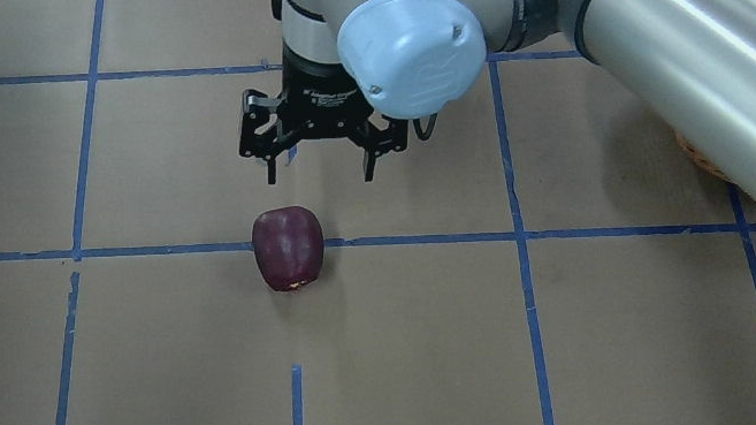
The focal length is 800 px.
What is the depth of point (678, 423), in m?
0.78
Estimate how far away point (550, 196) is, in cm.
89.5
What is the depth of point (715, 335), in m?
0.82
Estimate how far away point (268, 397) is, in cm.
81.8
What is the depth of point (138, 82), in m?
0.99
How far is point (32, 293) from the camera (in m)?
0.88
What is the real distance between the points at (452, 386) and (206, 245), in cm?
30.5
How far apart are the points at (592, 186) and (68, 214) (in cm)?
59.1
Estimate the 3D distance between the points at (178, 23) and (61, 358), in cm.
45.2
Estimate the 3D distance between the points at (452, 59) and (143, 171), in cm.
54.8
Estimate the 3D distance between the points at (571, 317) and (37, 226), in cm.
59.0
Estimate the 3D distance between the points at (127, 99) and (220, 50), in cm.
13.1
